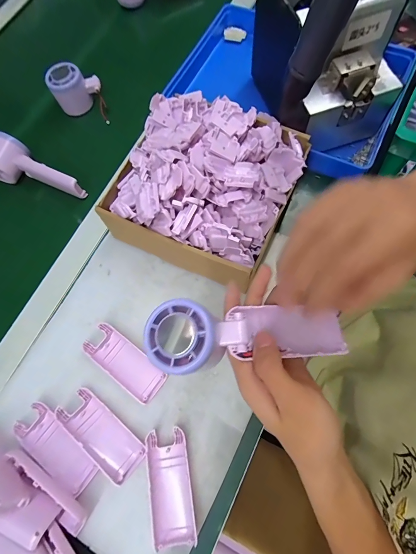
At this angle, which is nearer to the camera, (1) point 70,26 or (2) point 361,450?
(2) point 361,450

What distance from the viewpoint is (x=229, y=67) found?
536mm

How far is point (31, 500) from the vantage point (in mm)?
292

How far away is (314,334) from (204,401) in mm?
158

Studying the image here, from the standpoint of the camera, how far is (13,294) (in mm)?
756

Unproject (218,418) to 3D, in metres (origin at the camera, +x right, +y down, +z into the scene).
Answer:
(0.012, 0.161, 0.337)

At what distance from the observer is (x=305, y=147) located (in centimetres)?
37.7

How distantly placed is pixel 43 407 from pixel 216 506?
0.217 metres

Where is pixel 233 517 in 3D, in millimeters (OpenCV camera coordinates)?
(33, 310, 383)

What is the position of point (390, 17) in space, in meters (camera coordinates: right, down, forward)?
(0.204, -0.291, 0.333)

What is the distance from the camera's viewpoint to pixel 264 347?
0.227m

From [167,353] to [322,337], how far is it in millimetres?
137

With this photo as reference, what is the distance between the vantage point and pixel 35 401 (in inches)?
13.37

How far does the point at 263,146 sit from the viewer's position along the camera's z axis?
35.5 centimetres

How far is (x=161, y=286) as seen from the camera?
0.390 m

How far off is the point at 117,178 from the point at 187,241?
12.0 cm

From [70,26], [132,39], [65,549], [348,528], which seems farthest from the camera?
[70,26]

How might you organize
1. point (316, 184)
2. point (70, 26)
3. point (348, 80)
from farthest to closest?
point (70, 26) → point (316, 184) → point (348, 80)

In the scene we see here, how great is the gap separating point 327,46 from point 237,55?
0.328 metres

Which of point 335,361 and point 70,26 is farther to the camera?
point 70,26

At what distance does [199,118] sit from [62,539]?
479 mm

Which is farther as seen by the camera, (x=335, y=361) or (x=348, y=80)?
(x=335, y=361)

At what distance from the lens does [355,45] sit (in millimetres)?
355
